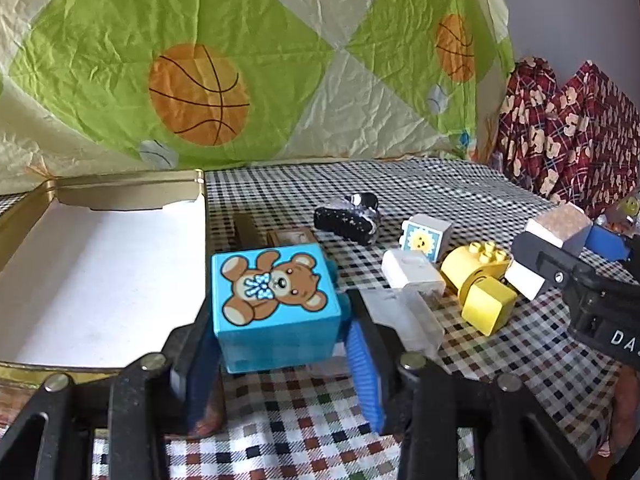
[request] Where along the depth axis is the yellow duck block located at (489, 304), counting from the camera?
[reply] Approx. 0.18 m.
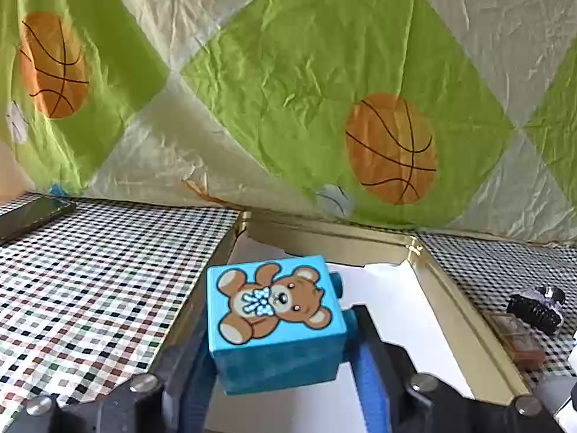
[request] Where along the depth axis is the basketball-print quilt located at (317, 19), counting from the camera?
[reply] Approx. 0.43 m.
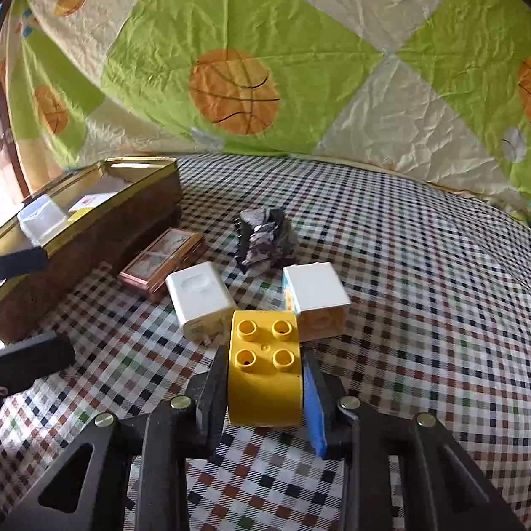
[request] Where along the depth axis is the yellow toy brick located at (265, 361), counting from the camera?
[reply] Approx. 0.10 m.
